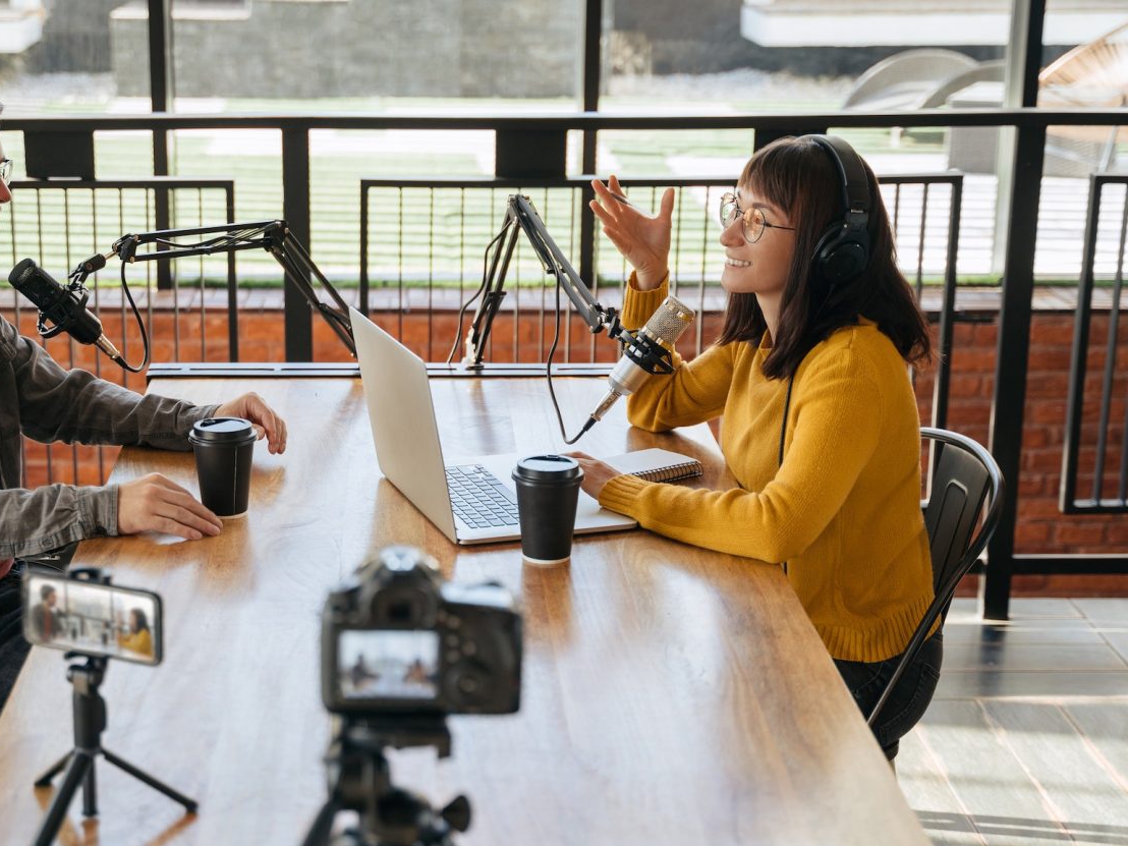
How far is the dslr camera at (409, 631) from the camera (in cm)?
94.8
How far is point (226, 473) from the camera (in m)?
1.842
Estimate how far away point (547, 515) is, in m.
1.684
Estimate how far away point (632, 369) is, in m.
1.903
